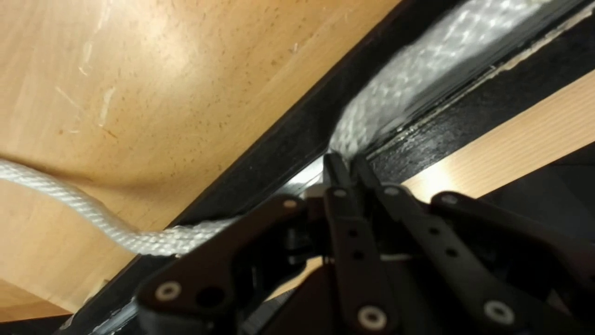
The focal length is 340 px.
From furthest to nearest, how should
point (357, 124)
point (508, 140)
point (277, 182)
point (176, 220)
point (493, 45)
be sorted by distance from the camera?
point (176, 220) → point (508, 140) → point (277, 182) → point (357, 124) → point (493, 45)

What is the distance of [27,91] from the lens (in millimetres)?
254

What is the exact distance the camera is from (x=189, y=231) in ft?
0.763

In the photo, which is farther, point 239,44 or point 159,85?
point 159,85

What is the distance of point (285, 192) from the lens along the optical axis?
196 millimetres

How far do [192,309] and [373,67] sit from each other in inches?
4.54

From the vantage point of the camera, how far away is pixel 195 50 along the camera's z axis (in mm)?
212

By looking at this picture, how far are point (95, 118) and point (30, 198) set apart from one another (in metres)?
0.153

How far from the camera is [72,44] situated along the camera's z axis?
22.4 cm

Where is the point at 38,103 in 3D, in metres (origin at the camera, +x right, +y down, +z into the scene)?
(-0.198, -0.050, 0.259)

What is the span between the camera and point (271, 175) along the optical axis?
0.623ft

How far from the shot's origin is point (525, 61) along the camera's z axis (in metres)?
0.131

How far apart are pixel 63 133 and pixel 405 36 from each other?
0.272 metres

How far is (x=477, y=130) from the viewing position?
0.153 metres

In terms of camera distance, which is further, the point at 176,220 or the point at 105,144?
the point at 105,144

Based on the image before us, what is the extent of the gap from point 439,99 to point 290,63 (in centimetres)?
9.5

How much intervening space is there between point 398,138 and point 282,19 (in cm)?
9.5

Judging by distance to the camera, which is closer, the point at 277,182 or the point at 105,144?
the point at 277,182

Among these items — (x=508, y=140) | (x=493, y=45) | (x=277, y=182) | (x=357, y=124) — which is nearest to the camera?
(x=493, y=45)

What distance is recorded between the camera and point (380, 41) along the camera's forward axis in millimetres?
138

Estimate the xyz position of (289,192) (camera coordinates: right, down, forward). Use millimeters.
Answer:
(-6, 13, 196)

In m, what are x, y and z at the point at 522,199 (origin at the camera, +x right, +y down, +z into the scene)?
(0.748, 0.103, 1.144)

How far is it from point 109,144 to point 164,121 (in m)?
0.061
